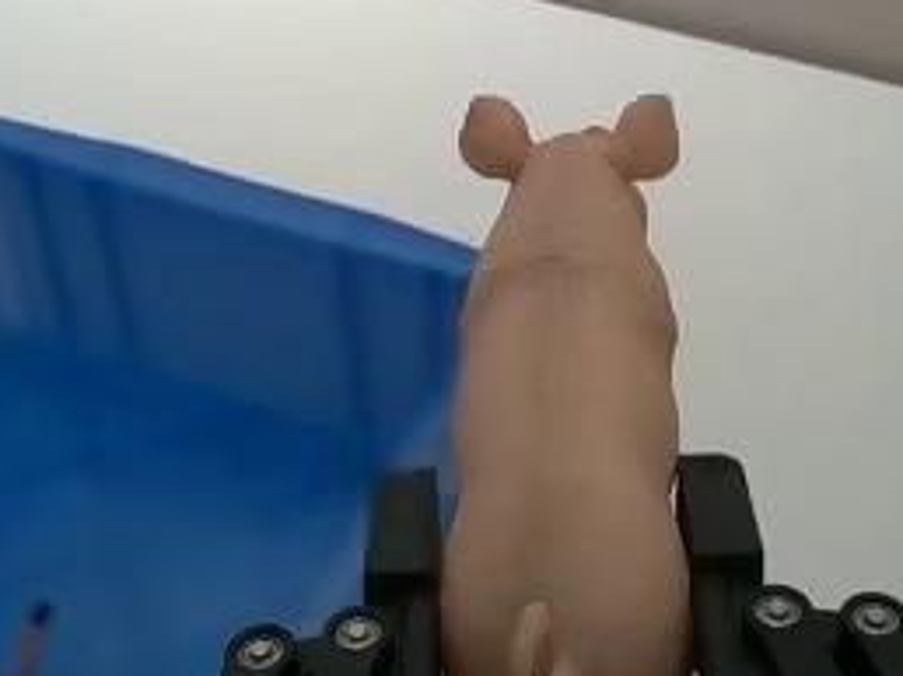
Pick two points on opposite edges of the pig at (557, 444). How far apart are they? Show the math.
True size: about 2.6 cm
Opposite edges: (456, 444), (677, 444)
Size in the image = 677 - 456 = 221 px
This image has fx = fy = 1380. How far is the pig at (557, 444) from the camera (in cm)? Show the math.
Distance from the camera = focal length * true size / size in the image = 1380 * 2.6 / 221 = 16.2 cm
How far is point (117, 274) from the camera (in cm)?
37.9
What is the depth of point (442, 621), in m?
0.15
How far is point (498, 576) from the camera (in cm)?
15.2
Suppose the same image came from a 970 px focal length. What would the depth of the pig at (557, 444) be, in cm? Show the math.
Distance from the camera = focal length * true size / size in the image = 970 * 2.6 / 221 = 11.4 cm
